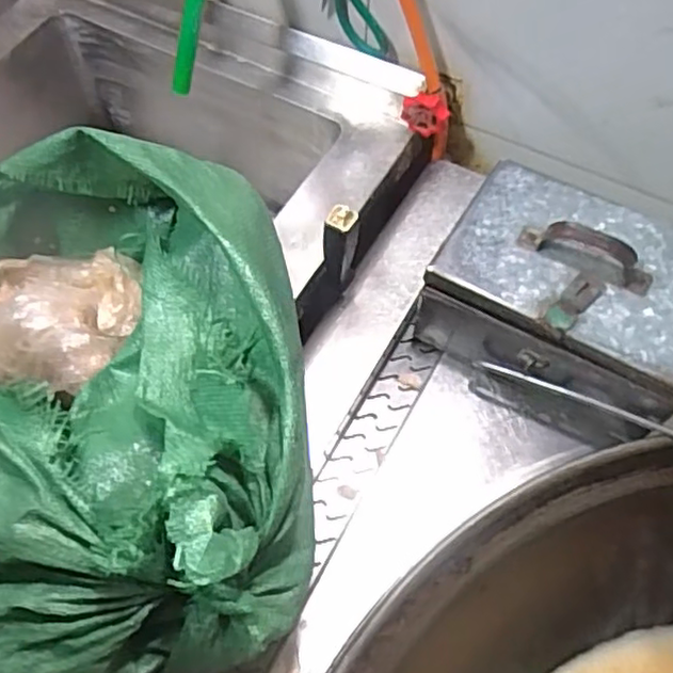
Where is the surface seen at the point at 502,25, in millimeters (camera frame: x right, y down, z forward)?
(176, -334, 730)

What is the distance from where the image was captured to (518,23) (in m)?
0.718

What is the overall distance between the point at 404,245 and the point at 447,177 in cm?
11.4

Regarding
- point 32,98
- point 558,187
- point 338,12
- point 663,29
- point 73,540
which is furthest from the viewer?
point 32,98

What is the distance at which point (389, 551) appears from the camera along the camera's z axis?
0.684m

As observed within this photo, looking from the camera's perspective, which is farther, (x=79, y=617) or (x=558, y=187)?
(x=558, y=187)

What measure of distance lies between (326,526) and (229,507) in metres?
0.243

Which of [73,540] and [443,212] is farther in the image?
[443,212]

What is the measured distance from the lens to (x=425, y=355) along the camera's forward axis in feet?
2.570

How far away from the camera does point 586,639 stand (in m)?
0.753

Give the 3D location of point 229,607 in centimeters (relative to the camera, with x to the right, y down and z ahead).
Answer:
(-7.1, 17.4, 44.9)

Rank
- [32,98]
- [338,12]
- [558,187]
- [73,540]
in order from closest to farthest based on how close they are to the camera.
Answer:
1. [73,540]
2. [558,187]
3. [338,12]
4. [32,98]

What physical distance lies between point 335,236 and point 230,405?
251mm

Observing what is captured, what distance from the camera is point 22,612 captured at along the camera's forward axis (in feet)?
1.517

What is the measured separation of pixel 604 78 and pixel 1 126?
3.286ft

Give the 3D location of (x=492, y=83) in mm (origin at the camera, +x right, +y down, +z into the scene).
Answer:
(176, -291, 785)

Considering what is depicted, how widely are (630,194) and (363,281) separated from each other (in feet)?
1.034

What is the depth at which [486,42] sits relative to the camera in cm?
75.1

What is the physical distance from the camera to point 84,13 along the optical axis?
95.2 cm

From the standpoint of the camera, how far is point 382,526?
69.8cm

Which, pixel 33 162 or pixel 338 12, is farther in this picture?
pixel 338 12

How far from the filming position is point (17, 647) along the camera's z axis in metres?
0.469

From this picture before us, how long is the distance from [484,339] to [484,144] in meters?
0.276
